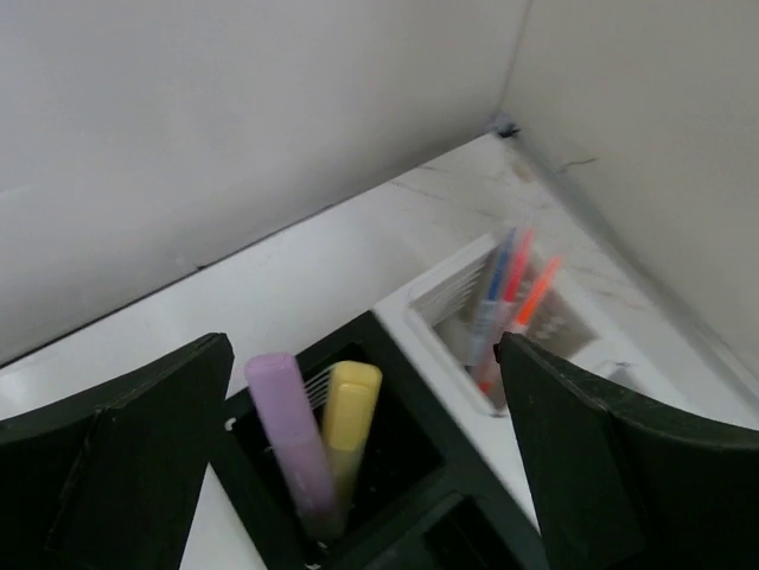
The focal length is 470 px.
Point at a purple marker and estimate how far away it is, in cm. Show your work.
Pixel: (275, 382)
Edge pixels: (276, 454), (321, 439)
Size in the image = sqrt((321 - 276)^2 + (454 - 439)^2) = 47 px
Actual size ≈ 2.2 cm
Depth = focal length * actual size / size in the image = 470 * 2.2 / 47 = 22.0 cm
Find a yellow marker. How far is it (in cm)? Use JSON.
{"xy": [354, 380], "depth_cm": 22.6}
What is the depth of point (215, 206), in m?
0.401
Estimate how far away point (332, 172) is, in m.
0.456
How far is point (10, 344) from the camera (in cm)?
37.5
